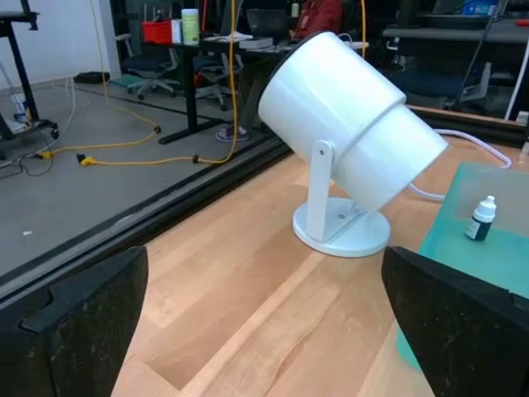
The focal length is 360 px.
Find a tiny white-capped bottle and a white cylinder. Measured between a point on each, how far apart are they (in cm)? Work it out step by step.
Tiny white-capped bottle: pixel (483, 215), depth ≈ 37.2 cm
White cylinder: pixel (328, 100), depth ≈ 30.2 cm
Difference across the image ≈ 20.7 cm
Depth difference = 37.2 - 30.2 = 7.0 cm
Distance = √(difference across the image² + depth difference²) = √(20.7² + 7.0²) = 21.9 cm
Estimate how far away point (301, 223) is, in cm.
40.8
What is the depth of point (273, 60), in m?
1.963
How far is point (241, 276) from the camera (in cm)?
35.0
